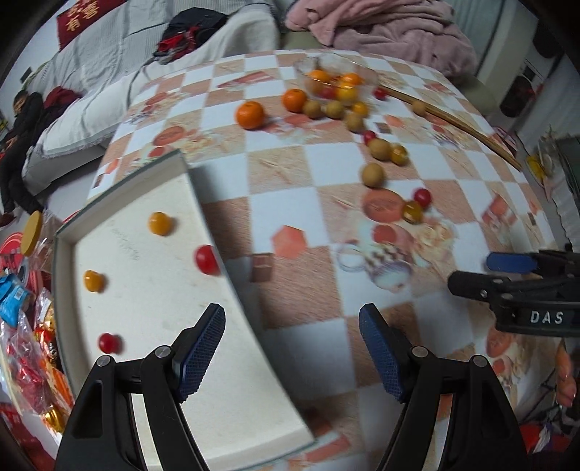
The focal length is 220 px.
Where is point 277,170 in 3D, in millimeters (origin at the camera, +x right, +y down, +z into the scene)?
(-15, -81, 225)

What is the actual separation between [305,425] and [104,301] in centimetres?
22.0

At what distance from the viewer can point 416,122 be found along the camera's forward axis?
10.58 inches

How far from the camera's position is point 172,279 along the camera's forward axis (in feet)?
0.57

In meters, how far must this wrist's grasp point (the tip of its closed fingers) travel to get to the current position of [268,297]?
0.05

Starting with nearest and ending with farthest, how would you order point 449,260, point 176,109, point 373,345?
point 373,345, point 449,260, point 176,109

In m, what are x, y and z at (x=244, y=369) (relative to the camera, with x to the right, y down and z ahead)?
(-0.037, 0.093, 0.150)

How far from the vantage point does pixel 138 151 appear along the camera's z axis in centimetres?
24.8

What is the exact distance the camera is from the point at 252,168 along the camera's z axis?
227 mm

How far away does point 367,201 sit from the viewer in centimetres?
21.0

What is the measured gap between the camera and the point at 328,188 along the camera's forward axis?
21.5 cm

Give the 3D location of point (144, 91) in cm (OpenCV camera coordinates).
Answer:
(-33.4, -35.5, 32.9)

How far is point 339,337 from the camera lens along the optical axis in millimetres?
163

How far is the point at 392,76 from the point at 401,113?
0.16 m

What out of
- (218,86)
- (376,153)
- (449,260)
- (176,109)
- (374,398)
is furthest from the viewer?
(218,86)

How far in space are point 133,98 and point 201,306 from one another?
0.98 metres

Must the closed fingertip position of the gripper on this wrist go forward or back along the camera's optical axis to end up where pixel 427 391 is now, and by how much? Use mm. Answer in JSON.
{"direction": "back", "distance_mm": 80}

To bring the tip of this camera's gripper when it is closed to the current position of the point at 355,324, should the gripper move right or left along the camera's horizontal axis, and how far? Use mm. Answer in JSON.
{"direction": "right", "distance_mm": 51}

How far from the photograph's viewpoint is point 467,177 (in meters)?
0.23

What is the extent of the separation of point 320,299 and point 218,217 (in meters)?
0.12

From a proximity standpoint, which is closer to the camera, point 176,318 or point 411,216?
point 176,318

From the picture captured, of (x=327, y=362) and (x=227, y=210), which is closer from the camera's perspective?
(x=327, y=362)

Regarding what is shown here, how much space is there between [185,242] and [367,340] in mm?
171

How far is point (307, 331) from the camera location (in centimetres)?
16.6

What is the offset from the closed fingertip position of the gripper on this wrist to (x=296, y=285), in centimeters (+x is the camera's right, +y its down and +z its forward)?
(0.4, -0.4, 4.9)

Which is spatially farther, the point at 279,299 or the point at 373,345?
the point at 279,299

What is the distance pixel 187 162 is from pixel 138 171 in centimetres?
6.3
